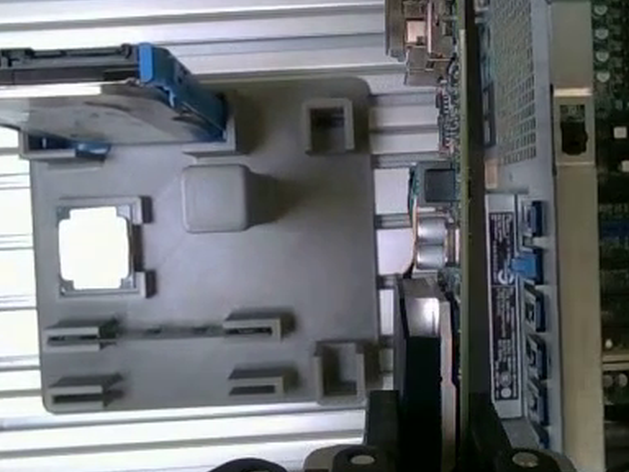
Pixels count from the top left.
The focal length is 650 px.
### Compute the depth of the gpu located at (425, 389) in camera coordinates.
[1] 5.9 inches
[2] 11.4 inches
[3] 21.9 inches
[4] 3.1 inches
1

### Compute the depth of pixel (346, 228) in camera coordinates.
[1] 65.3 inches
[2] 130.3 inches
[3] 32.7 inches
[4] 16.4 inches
4

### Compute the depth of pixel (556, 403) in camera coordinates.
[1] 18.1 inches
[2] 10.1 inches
2

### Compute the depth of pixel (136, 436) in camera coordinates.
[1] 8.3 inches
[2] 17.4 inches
2

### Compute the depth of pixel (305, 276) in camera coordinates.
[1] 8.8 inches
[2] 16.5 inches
2

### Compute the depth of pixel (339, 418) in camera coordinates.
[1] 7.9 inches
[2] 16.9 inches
2

